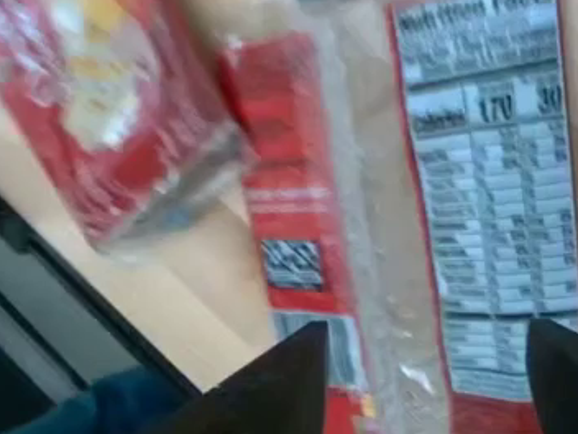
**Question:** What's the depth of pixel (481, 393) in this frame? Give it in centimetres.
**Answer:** roughly 14.4 centimetres

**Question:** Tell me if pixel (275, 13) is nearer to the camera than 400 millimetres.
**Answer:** yes

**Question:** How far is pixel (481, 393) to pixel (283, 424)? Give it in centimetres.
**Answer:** roughly 9.5 centimetres

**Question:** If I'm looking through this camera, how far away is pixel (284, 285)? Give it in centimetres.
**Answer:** roughly 18.1 centimetres

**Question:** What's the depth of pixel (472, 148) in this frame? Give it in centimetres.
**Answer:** roughly 12.8 centimetres

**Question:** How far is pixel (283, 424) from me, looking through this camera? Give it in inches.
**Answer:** roughly 2.8 inches

